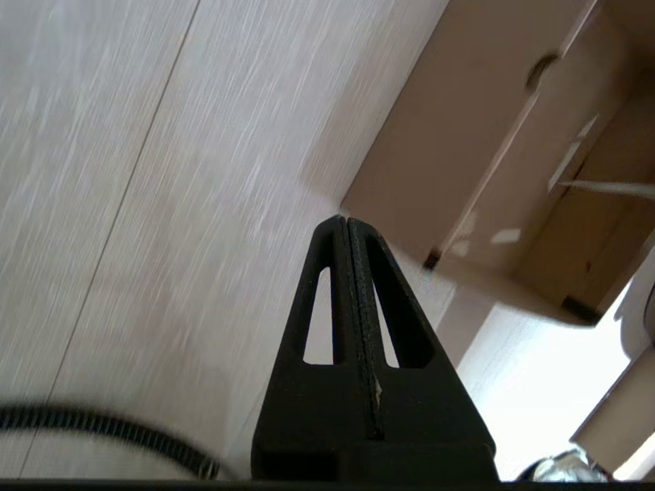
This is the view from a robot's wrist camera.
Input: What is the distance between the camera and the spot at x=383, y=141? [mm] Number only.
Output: 387
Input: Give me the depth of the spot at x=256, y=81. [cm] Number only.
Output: 32.1
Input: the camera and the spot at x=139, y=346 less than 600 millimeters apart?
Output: Yes
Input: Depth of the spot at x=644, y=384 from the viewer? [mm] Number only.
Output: 977
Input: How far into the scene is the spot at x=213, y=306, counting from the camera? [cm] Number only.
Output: 39.2
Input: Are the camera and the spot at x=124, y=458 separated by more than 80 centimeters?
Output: No
